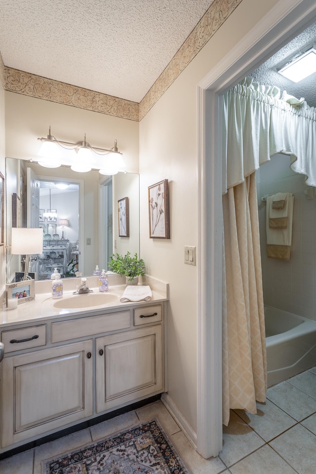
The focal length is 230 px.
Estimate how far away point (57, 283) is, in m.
1.742
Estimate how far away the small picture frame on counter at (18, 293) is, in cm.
160.7
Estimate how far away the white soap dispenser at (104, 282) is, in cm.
194.8
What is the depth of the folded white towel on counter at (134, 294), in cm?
174.3
